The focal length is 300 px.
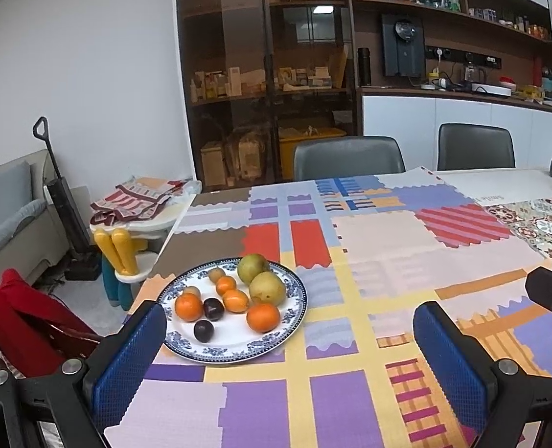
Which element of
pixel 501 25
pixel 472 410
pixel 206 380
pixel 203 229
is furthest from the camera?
pixel 501 25

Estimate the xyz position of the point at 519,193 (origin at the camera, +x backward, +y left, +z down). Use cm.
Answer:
(-66.9, -71.4, -8.5)

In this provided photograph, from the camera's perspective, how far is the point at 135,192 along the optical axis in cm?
157.5

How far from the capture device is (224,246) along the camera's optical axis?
0.576 metres

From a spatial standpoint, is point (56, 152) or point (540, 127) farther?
point (56, 152)

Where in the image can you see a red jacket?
[19,323]

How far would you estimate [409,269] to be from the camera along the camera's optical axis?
448mm

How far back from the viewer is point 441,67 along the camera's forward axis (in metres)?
1.515

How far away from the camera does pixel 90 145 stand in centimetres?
167.5

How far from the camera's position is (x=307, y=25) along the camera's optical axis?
4.111 feet

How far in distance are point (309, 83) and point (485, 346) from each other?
1413 millimetres

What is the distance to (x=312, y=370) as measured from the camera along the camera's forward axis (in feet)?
1.000

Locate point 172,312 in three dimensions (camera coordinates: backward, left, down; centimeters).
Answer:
(-39.9, 14.7, 12.6)

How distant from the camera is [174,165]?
1.783 m

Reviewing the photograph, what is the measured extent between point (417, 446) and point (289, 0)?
5.296ft

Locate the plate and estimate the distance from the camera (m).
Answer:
[288, 321], 0.367 m

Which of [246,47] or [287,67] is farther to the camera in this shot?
[287,67]

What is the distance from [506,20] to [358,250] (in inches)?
89.36

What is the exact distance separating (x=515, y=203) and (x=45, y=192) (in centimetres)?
245.6
